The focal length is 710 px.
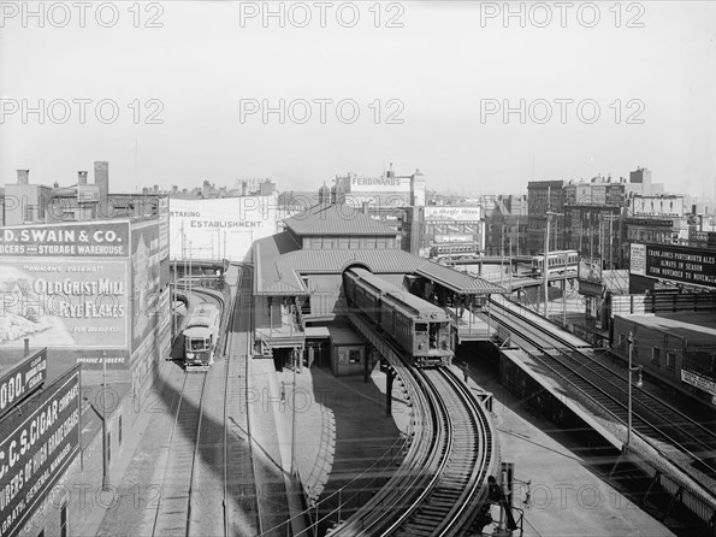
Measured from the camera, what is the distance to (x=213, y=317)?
3643cm

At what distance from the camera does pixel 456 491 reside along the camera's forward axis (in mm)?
16299

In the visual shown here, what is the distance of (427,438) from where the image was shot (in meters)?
20.2

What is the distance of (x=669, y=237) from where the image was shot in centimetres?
6503

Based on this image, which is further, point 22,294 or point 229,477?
point 22,294

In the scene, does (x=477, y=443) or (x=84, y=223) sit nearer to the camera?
(x=477, y=443)

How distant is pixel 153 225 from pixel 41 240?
625 centimetres

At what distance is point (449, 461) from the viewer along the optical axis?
1822cm

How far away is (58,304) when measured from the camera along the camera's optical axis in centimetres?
2554

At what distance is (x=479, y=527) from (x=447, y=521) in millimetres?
981

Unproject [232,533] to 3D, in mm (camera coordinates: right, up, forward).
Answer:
(-3087, -6544, 17419)

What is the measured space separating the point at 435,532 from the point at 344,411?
1592 cm

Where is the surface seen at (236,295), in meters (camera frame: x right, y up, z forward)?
(-9.89, -2.21, 57.46)

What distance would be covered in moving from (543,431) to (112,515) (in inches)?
638

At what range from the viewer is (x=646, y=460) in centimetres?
2149

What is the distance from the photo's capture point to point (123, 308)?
25.8 metres

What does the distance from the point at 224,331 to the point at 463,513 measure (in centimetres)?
2907

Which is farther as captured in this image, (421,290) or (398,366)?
(421,290)

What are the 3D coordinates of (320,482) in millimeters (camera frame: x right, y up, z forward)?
(-1165, -6671, 22061)

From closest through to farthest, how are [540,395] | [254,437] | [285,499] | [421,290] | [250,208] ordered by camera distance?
1. [285,499]
2. [254,437]
3. [540,395]
4. [421,290]
5. [250,208]

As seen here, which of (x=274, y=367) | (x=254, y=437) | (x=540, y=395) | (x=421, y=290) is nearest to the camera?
(x=254, y=437)

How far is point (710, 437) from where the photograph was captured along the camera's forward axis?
23.7 meters

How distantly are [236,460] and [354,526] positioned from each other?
8511 mm
